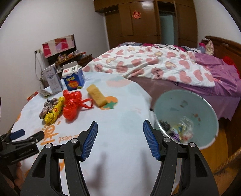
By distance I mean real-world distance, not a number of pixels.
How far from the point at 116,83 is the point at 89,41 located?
3.19 metres

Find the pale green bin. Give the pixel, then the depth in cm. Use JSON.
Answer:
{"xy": [195, 105], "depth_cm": 25.8}

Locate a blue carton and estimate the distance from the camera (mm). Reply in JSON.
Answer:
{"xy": [74, 78], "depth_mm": 336}

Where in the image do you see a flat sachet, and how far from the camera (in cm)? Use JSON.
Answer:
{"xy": [45, 93], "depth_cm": 35.3}

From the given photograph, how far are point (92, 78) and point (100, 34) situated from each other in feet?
12.23

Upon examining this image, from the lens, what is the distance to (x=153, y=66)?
0.70 metres

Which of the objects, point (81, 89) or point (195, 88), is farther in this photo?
point (195, 88)

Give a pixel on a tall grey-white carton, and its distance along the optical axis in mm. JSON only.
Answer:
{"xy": [52, 80], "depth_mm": 332}

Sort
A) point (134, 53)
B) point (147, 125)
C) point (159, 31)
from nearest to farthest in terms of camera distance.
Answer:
1. point (147, 125)
2. point (134, 53)
3. point (159, 31)

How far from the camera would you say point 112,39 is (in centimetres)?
349.3

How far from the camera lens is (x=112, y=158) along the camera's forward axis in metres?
0.14

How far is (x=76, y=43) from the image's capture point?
7.129 ft

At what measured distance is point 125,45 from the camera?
154.2 centimetres

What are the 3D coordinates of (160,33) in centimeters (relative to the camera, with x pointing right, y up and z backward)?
(132.3, 206.9, -220.8)

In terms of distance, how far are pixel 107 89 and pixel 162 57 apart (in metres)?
0.70

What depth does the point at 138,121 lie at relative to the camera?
193mm

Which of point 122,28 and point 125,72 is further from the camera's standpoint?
point 122,28

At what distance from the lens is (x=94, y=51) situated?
3.07m

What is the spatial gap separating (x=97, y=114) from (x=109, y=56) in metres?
0.98

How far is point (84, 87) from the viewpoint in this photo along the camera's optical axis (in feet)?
1.19

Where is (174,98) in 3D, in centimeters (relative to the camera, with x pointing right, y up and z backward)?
(20.2, 0.0, -30.1)
